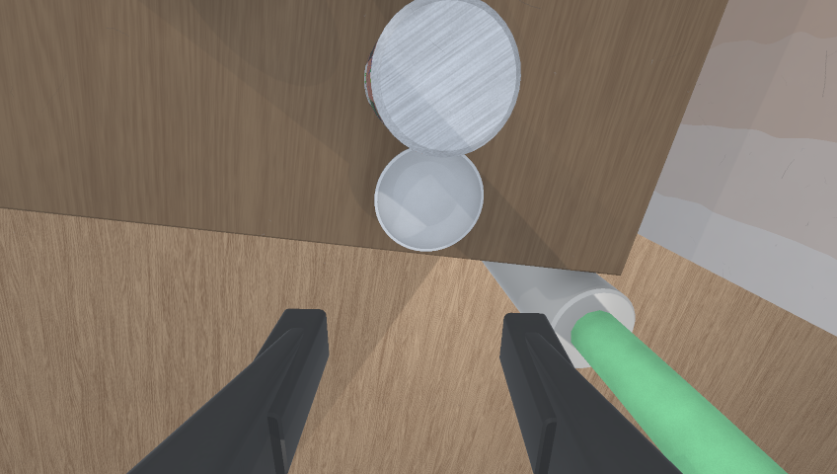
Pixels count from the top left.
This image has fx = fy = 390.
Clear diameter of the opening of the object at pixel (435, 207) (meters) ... 0.081 m
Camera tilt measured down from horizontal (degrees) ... 67 deg
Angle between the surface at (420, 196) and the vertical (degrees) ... 90 deg
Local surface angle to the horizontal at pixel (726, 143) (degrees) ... 90 deg
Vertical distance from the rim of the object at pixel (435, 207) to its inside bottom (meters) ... 0.016 m
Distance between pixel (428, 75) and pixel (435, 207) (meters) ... 0.145 m
